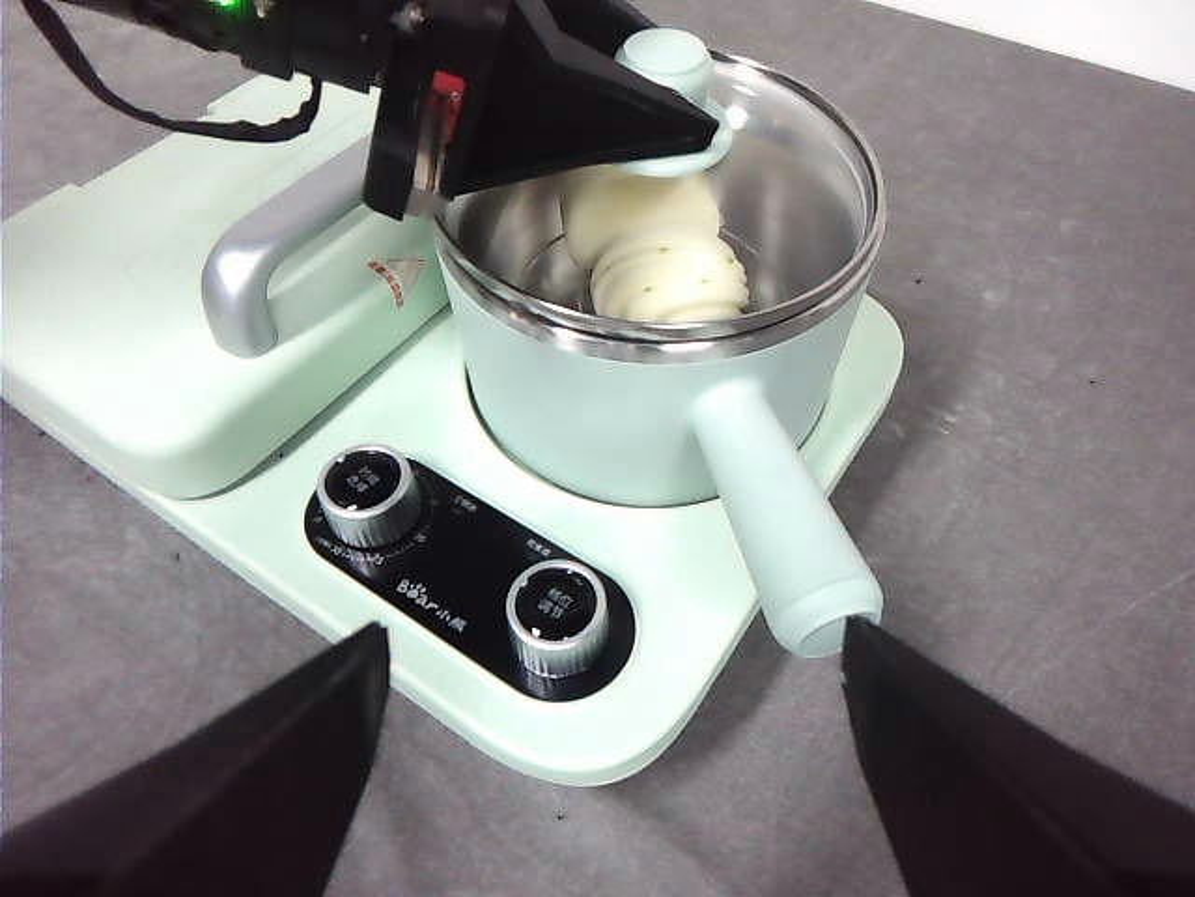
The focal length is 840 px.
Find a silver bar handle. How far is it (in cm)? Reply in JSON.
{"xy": [251, 251], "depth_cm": 29.8}
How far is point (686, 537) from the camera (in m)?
0.30
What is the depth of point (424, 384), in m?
0.35
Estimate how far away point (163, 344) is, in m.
0.32
